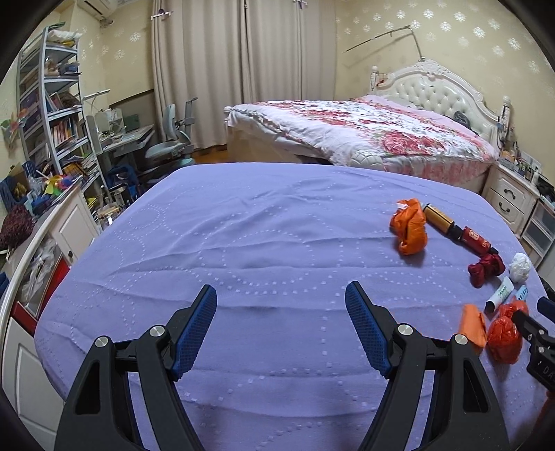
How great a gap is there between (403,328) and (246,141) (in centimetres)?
170.6

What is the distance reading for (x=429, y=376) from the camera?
0.112 metres

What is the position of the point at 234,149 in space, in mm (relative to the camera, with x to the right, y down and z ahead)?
(-440, -795, 1888)

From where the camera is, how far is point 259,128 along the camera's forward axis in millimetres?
1020

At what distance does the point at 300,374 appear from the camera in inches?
5.21

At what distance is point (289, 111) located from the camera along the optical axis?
3.327ft

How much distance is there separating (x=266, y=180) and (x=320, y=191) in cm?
10.2

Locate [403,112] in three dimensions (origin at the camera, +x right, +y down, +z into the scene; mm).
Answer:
(1173, -1152, 1542)

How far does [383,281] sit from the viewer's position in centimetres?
19.4

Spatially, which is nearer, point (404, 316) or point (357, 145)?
point (404, 316)

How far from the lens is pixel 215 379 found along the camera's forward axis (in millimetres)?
128

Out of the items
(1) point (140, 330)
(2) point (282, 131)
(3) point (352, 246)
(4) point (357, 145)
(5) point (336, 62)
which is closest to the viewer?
(1) point (140, 330)

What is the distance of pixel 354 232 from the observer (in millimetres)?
255

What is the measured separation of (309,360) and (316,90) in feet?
10.573

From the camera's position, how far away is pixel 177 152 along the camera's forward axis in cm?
173.9

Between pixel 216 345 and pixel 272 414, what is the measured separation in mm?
72

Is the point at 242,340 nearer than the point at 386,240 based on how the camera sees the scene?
Yes
